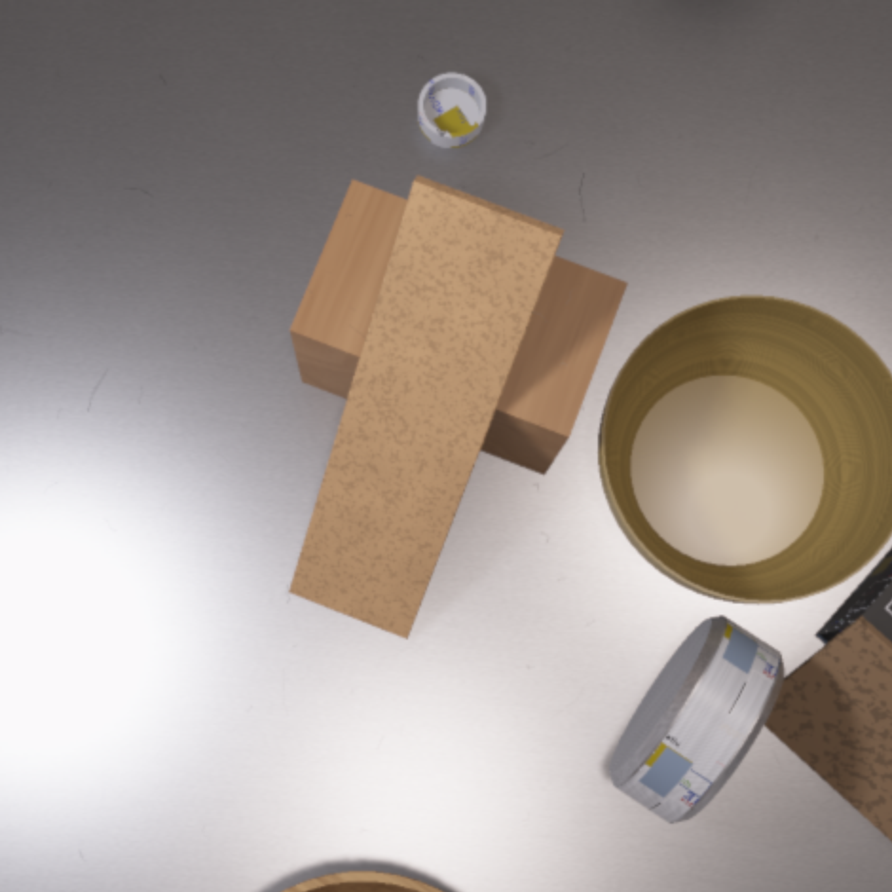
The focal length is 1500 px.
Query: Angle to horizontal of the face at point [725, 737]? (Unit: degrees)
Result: 7°.
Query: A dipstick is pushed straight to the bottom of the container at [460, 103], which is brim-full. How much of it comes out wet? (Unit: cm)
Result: 1.2 cm.
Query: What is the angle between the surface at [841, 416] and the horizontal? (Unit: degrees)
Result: 59°.
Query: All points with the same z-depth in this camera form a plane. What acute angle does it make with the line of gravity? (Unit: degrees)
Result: 79°.
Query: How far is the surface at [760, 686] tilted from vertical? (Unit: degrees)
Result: 61°.
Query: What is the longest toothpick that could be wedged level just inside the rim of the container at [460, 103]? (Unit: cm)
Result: 2.7 cm.
